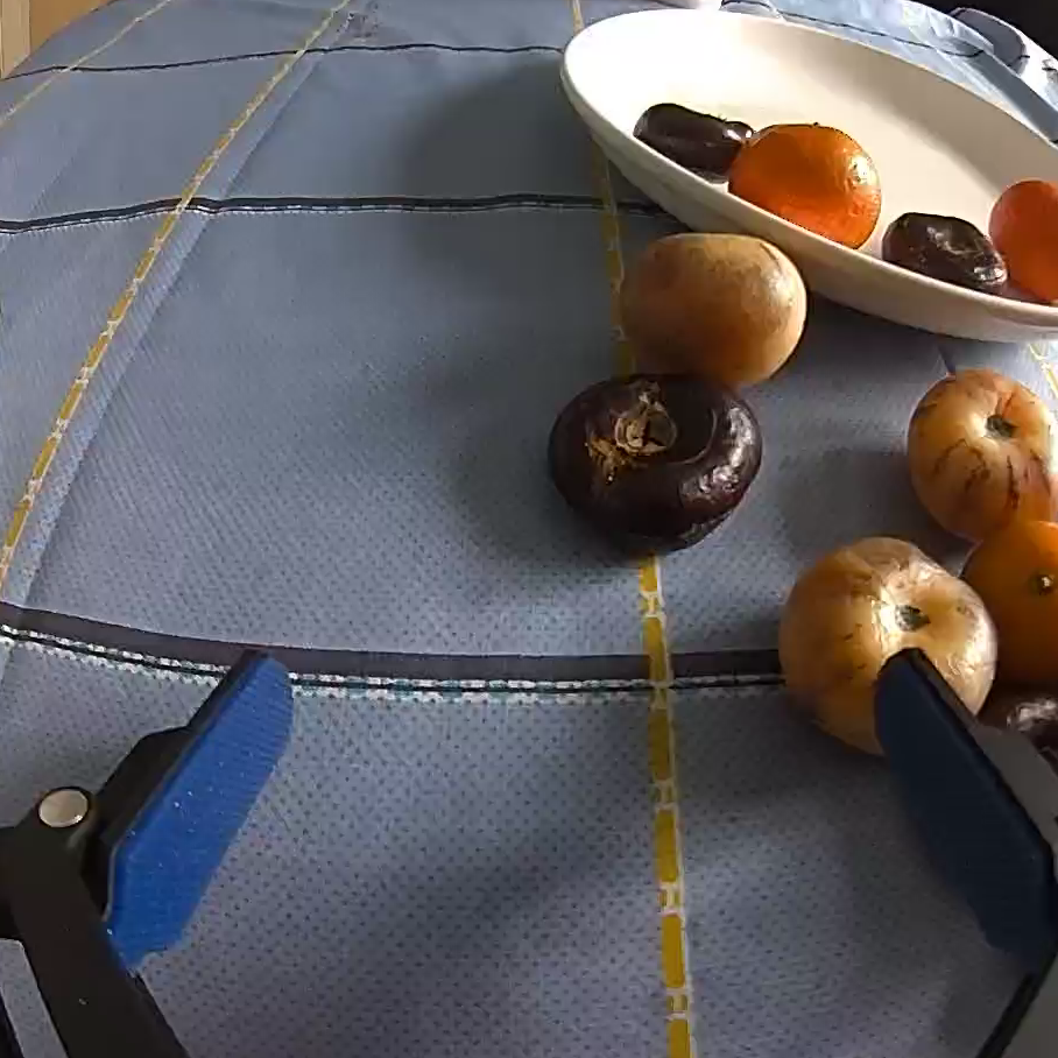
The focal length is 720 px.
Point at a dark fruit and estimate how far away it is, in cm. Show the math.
Pixel: (655, 460)
Edges: (590, 386), (724, 520)
Span in the image = sqrt((724 - 590)^2 + (520 - 386)^2) = 190 px
Actual span ≈ 4.2 cm
Distance from the camera = focal length * actual span / span in the image = 720 * 4.2 / 190 = 15.9 cm
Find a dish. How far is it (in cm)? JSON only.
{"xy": [837, 76], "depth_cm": 33.2}
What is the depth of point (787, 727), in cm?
13.4
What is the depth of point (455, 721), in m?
0.129
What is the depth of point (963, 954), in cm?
10.1
